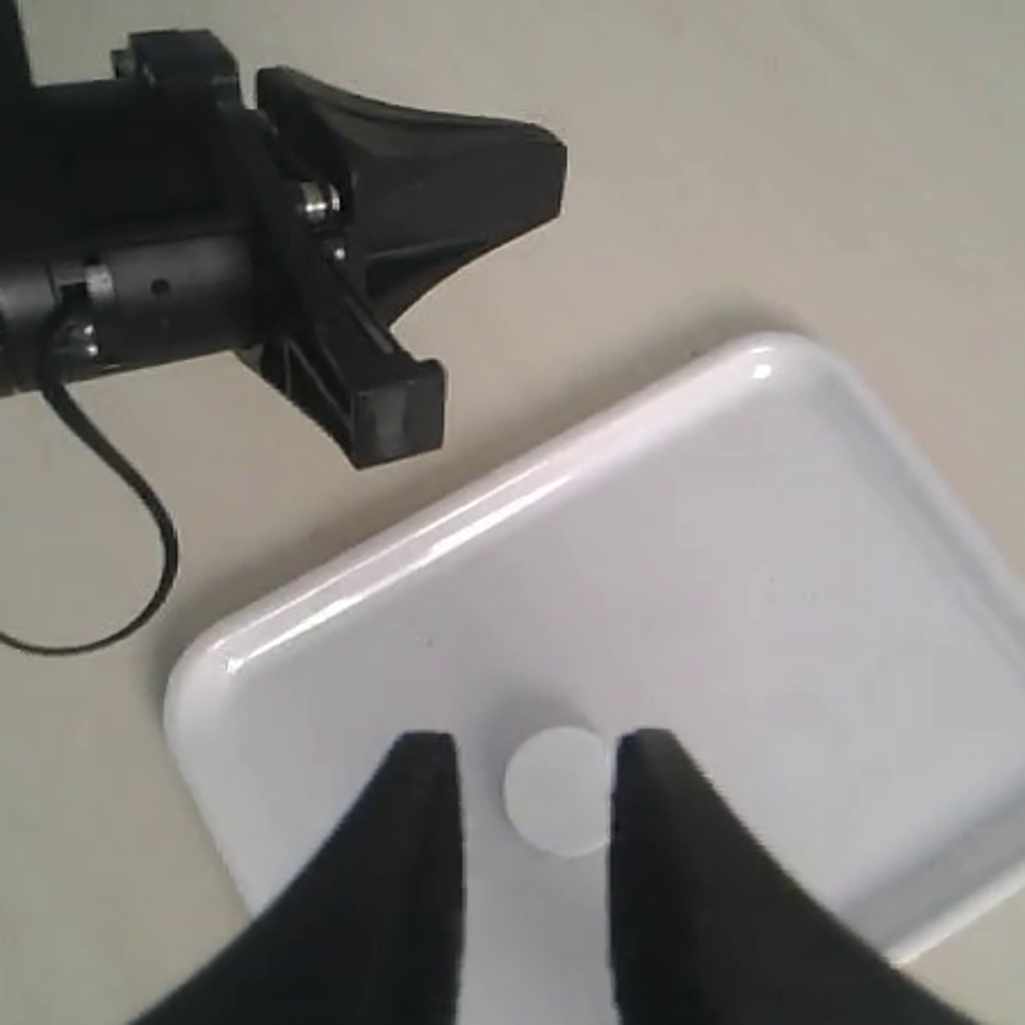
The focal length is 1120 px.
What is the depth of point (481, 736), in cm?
36.5
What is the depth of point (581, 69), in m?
0.441
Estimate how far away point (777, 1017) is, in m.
0.068
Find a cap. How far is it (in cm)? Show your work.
Position in the image: (559, 789)
Endpoints: (553, 854), (561, 727)
Apparent size = √((561 − 553)² + (854 − 727)²) = 127 px
Real size ≈ 3.9 cm
Distance = focal length × real size ÷ apparent size = 1120 × 3.9 ÷ 127 = 34.4 cm
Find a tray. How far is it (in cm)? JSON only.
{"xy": [896, 686], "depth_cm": 36.6}
